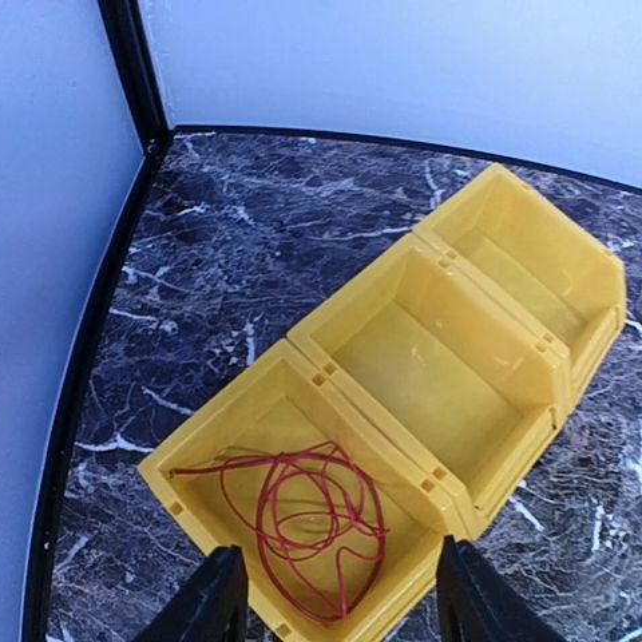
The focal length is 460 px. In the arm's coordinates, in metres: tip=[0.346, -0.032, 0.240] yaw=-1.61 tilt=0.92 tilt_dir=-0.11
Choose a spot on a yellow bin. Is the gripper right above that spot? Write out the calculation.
Yellow bin: pixel (559, 281)
Going straight down, the gripper lands at: (313, 555)
Error right in the image ≈ 0.219 m
Error up in the image ≈ 0.214 m
Image right, in the arm's axes = (cos(yaw), sin(yaw)) = (cos(-1.61), sin(-1.61)) = (-0.039, -0.999)
Image up, in the arm's axes = (-sin(yaw), cos(yaw)) = (0.999, -0.039)
Move = error right · image right + error up · image up = 0.219 · (-0.039, -0.999) + 0.214 · (0.999, -0.039) = (0.205, -0.227) m
New position = tip + move = (0.346, -0.032) + (0.205, -0.227) = (0.551, -0.259) m
Length of the move = √(0.205² + (-0.227)²) = 0.306 m
Lined up (within 0.02 m)? 0.306 ≥ 0.02, so no
